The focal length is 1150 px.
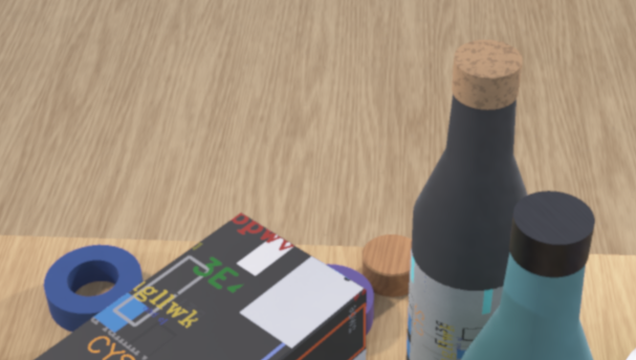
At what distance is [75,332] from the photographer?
0.41 m

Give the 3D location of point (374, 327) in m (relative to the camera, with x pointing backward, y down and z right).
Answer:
(-0.697, 0.090, 0.034)

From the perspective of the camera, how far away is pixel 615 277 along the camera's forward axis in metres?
0.72

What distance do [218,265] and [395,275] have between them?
28.5 cm

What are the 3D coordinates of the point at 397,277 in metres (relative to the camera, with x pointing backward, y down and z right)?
(-0.704, 0.060, 0.049)

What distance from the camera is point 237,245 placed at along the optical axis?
1.444 feet

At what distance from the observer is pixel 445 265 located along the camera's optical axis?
1.817 feet

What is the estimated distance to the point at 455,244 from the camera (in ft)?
1.79

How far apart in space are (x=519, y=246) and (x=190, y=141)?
1.78 m

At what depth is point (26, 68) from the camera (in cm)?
238.0

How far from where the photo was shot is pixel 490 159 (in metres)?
0.53

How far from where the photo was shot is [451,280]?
559 millimetres

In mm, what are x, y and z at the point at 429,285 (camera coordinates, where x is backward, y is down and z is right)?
(-571, 52, 55)

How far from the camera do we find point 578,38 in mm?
2424
